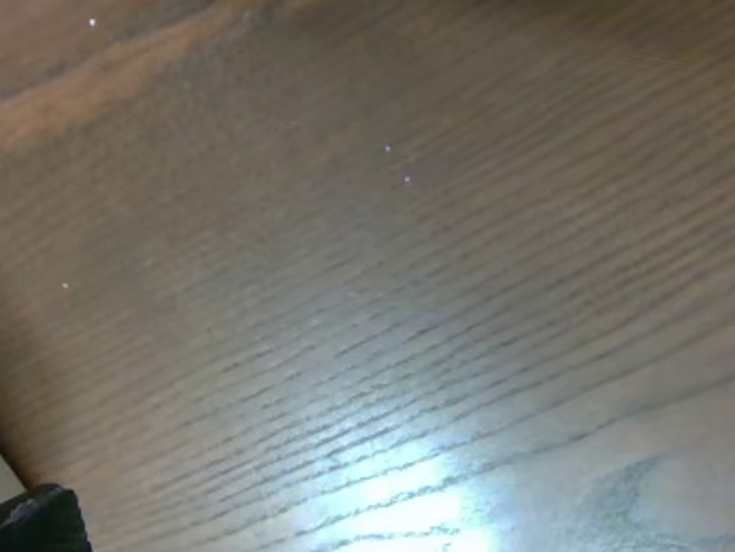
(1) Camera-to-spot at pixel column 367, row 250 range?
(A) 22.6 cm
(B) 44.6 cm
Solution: A
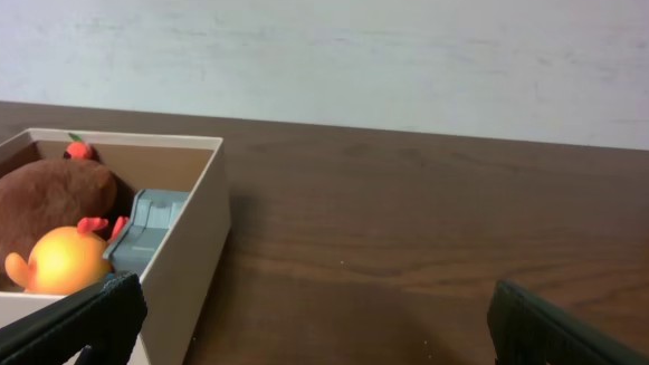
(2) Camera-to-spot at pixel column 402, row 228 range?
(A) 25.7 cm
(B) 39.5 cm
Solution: B
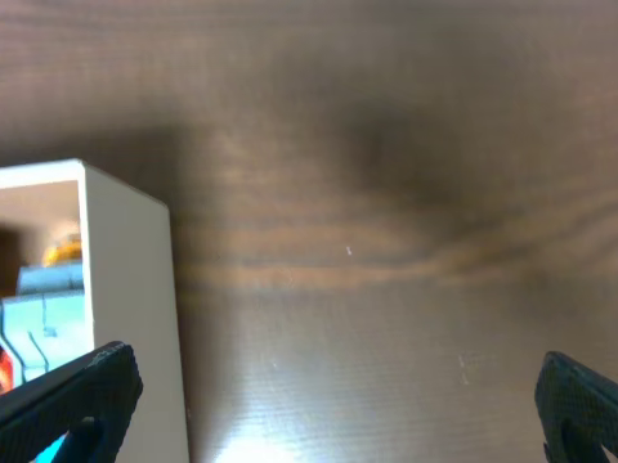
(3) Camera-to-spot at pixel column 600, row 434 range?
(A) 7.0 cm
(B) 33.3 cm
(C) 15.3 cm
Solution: A
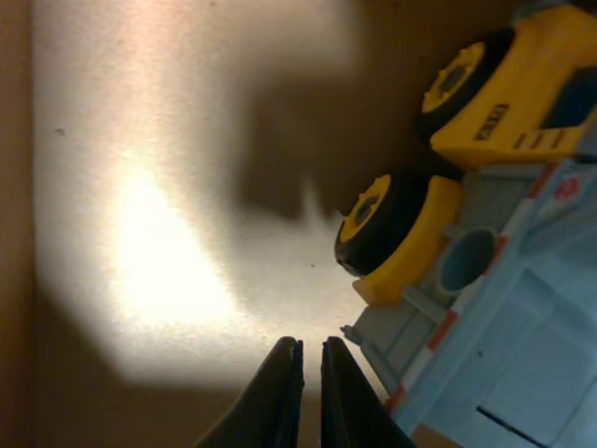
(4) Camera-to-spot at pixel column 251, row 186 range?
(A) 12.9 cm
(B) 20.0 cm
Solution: A
